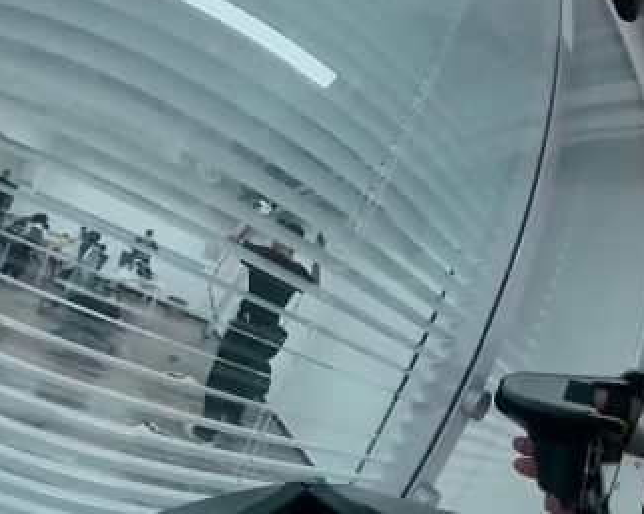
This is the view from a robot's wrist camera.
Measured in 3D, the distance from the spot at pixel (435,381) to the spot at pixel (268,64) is 31 cm.
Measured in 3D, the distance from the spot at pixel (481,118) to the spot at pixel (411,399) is 30 cm.
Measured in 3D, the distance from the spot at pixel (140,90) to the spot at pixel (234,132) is 6 cm.
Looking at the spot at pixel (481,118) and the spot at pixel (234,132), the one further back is the spot at pixel (481,118).
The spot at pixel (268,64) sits 19 cm from the camera.
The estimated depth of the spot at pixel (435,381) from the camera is 29 cm.
